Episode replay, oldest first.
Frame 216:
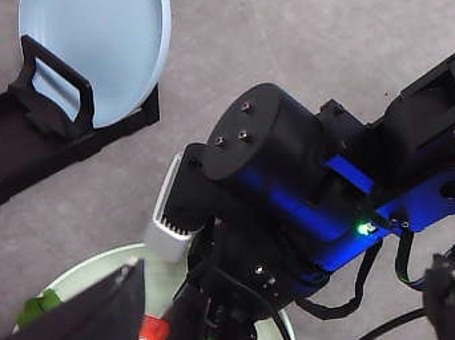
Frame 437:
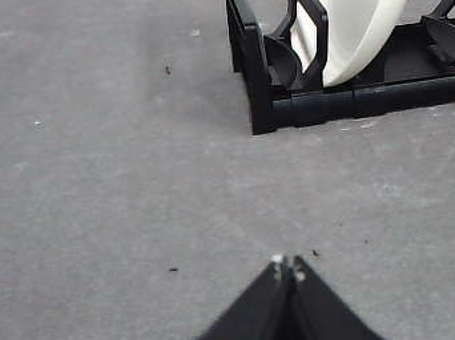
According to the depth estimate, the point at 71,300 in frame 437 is 0.303 m from the camera.
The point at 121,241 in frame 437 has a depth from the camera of 0.336 m.
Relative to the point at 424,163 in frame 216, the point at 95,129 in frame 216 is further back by 0.291 m.
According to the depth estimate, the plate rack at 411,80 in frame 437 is 0.418 m from the camera.
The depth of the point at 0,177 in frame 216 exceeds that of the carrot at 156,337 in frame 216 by 0.139 m.
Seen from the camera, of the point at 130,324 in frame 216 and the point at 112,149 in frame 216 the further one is the point at 112,149 in frame 216.
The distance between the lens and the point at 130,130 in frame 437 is 0.432 m.
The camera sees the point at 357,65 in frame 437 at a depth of 0.382 m.
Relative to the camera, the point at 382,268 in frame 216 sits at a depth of 0.521 m.
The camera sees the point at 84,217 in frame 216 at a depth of 0.549 m.
